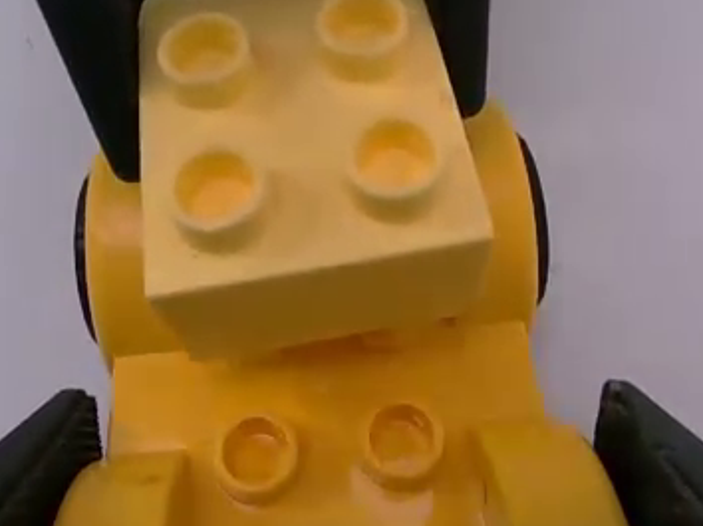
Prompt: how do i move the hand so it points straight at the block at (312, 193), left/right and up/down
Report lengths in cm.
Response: left by 0.3, then up by 3.4

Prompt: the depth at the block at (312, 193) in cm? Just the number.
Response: 7.8

